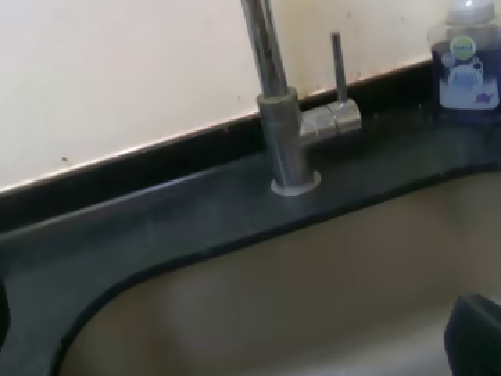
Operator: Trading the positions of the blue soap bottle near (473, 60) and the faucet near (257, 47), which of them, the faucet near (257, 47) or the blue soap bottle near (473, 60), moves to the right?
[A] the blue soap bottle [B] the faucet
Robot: [B]
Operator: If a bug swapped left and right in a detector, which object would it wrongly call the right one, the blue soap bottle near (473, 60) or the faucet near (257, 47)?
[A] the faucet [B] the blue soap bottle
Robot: [A]
